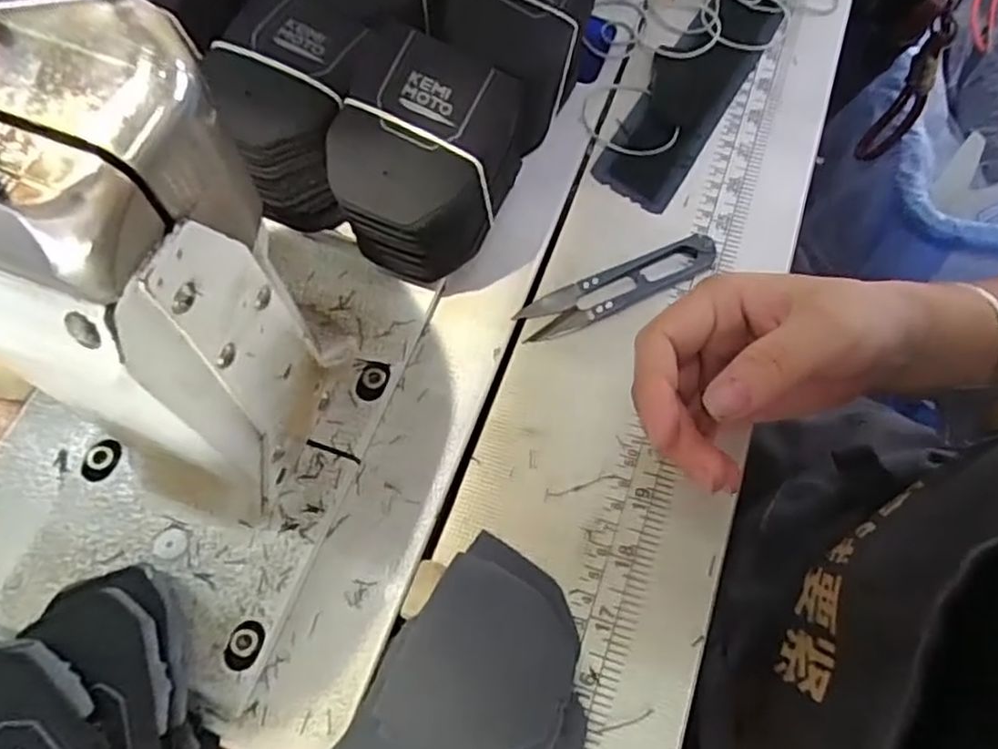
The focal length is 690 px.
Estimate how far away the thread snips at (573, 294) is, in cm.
33.8
